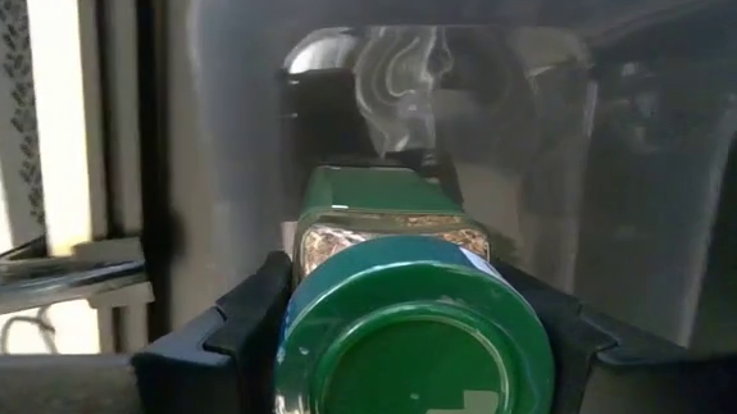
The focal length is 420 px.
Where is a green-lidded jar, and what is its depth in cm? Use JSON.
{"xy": [413, 349], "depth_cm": 6.1}
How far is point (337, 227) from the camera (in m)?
0.084
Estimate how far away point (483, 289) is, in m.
0.061
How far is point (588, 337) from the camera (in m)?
0.062
